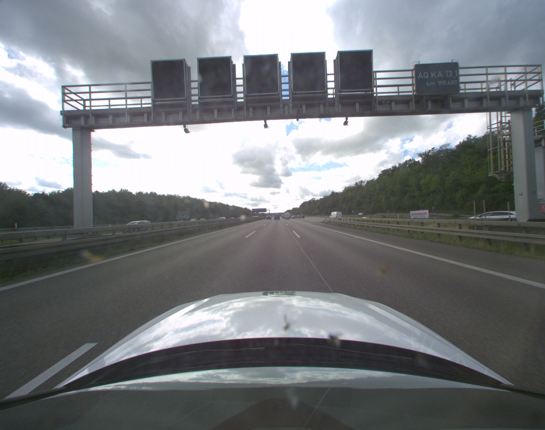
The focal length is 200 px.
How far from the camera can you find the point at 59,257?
730 cm

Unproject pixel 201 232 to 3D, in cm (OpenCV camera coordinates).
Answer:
(-718, 174, 1947)

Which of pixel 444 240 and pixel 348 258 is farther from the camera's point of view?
pixel 444 240

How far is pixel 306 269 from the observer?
5.74 m

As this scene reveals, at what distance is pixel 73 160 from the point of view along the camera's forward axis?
8720 millimetres

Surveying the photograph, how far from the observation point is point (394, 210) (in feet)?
250

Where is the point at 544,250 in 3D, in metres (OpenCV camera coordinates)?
(9.37, 1.26, 7.13)

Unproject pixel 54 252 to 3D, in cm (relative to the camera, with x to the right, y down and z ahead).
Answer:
(-730, 124, 670)

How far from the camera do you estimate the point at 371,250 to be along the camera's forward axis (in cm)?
863

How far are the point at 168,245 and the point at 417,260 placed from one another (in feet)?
37.4

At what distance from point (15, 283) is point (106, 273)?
1768mm

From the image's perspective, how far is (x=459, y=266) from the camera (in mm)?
5726

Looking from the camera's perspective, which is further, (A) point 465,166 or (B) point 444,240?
(A) point 465,166

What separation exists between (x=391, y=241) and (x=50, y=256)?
48.6ft

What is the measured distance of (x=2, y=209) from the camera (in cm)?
3674

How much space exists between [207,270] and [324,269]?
131 inches

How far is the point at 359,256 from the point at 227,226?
22548 millimetres

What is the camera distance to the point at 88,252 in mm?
8374

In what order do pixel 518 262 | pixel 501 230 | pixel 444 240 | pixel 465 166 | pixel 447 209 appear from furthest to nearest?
pixel 465 166 → pixel 447 209 → pixel 444 240 → pixel 501 230 → pixel 518 262

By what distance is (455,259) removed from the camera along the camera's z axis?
670 cm

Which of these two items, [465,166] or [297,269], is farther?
[465,166]

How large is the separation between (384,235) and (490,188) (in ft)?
167

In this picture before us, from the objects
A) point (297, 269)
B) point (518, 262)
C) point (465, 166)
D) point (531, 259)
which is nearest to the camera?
point (297, 269)
